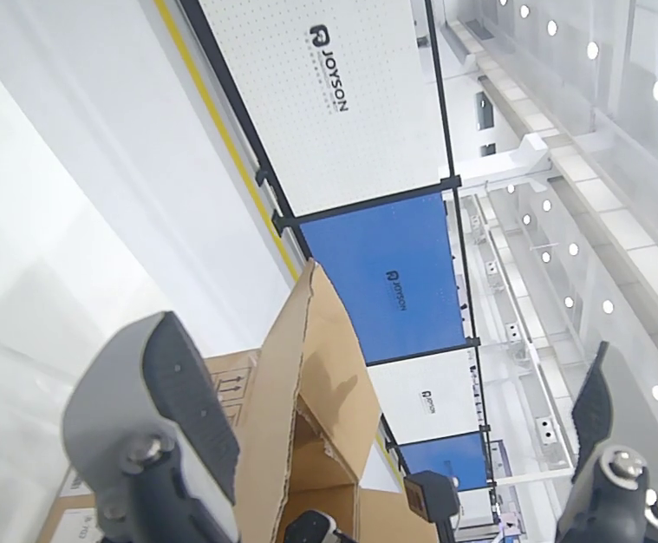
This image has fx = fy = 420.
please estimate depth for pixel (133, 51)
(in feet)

5.7

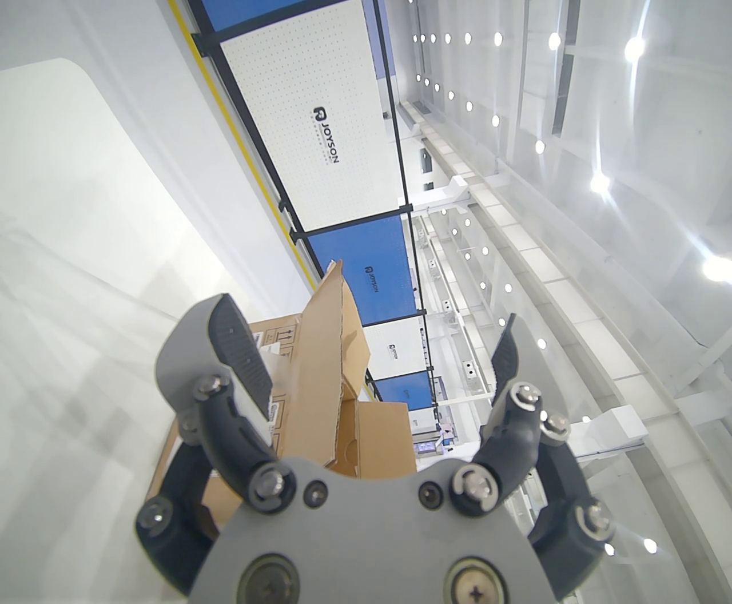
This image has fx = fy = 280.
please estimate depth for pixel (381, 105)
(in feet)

6.4

